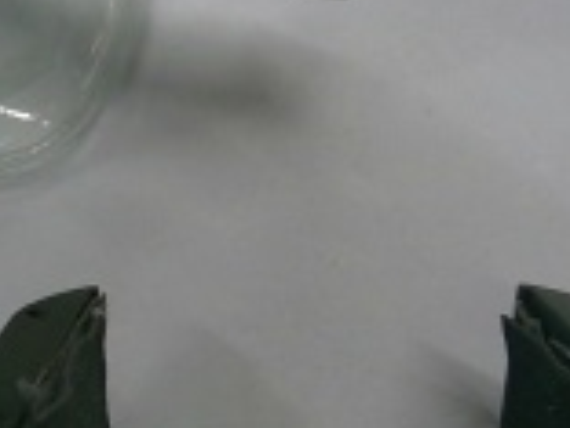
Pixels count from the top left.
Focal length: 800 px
(1) Could you figure out which of pixel (414, 411) and pixel (242, 67) is farther away?
[a] pixel (414, 411)
[b] pixel (242, 67)
Solution: b
(2) Distance from camera to pixel (224, 378): does it exceed 200 millimetres?
[a] No
[b] Yes
Solution: a
(3) What distance separates pixel (169, 323) from the camera?
[a] 58 millimetres
[b] 118 millimetres
[c] 28 millimetres
[d] 244 millimetres
Solution: b
(4) When you look at this photo, can you tell me which of the two, pixel (253, 188) or pixel (71, 298), is positioned farther away from the camera that took it?
[a] pixel (71, 298)
[b] pixel (253, 188)
Solution: b
(5) depth from camera for pixel (436, 67)
[a] 233 millimetres
[b] 152 millimetres
Solution: b
